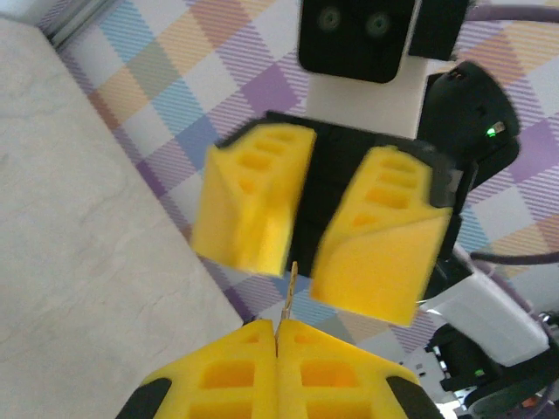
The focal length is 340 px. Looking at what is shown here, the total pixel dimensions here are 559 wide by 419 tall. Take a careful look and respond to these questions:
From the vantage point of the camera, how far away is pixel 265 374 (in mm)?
65

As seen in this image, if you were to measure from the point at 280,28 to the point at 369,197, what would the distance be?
64.8 centimetres

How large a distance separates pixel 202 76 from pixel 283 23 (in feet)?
0.62

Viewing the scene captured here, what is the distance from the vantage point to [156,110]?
2.374 feet

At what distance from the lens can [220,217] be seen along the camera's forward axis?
0.09 meters

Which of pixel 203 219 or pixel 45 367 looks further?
pixel 45 367

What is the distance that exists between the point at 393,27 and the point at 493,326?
311mm

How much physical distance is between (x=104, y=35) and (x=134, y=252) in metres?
0.47

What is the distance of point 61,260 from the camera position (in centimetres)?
44.0

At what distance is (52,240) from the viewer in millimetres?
443

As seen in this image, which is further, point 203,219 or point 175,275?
point 175,275

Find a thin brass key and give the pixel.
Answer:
(291,288)

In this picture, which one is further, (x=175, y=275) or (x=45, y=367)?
(x=175, y=275)

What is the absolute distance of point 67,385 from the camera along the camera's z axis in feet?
1.22

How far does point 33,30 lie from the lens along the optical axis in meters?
0.62

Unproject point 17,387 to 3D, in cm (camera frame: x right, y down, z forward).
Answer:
(-25.1, 17.2, 33.1)

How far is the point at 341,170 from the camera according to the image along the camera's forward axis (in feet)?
0.45

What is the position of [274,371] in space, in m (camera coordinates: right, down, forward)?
(0.000, 0.031, 0.066)
